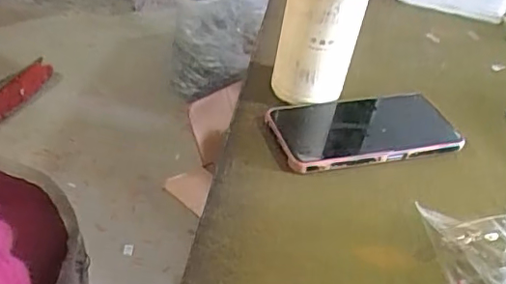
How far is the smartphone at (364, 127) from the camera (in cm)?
49.2
